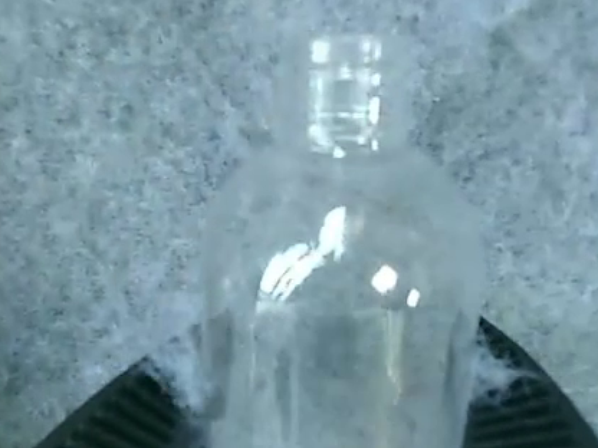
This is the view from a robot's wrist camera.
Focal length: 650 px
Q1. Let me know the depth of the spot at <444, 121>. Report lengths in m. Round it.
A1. Approx. 0.12m

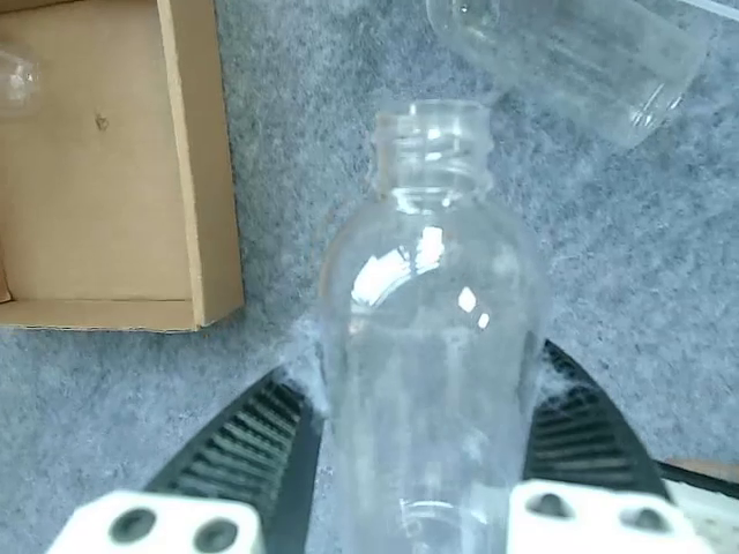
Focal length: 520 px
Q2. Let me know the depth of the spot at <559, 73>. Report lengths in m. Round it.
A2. Approx. 0.21m

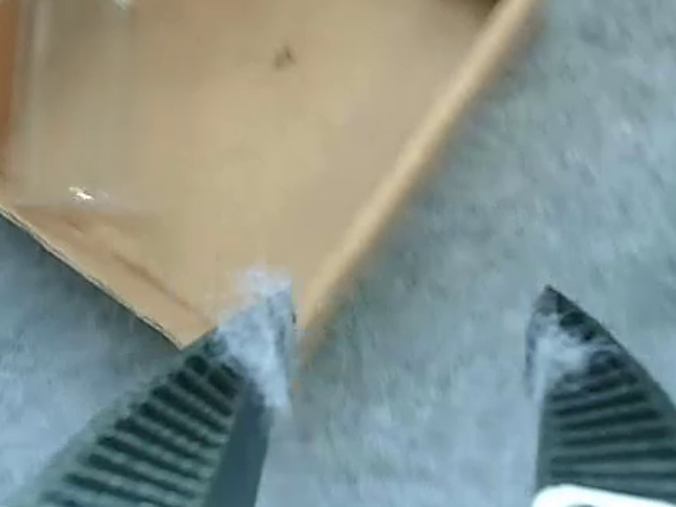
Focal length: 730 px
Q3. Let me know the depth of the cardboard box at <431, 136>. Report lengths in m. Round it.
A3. Approx. 0.20m

